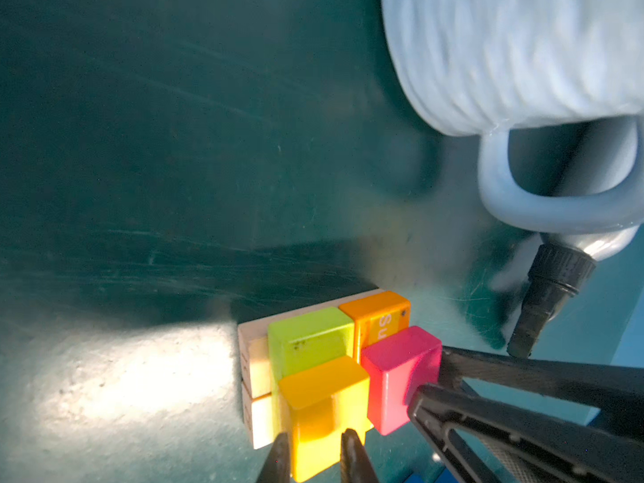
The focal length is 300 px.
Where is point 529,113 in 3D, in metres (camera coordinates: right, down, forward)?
(0.065, -0.037, 0.100)

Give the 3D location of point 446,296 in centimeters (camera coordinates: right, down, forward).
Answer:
(7.7, 3.3, 18.6)

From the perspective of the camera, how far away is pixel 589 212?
11.2 centimetres

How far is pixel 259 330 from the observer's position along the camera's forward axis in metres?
0.113

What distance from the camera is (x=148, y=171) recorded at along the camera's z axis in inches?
3.59

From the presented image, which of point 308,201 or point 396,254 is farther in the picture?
point 396,254

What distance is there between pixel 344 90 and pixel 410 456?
233mm

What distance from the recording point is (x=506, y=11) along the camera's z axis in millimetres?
84

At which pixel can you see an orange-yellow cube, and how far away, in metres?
(323, 395), 0.092 metres

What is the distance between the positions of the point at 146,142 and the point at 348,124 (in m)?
0.072

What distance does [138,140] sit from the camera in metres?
0.088

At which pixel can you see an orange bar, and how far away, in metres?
(378, 317), 0.119 metres

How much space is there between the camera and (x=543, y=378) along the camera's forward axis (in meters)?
0.131

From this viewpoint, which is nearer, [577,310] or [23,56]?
[23,56]

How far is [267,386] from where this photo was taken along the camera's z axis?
0.372 feet

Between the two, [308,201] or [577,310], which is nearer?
[308,201]

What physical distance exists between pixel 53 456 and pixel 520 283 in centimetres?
28.0

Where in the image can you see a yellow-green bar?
(309, 340)

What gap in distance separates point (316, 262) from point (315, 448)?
6.6cm

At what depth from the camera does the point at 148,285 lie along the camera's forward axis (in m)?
0.097
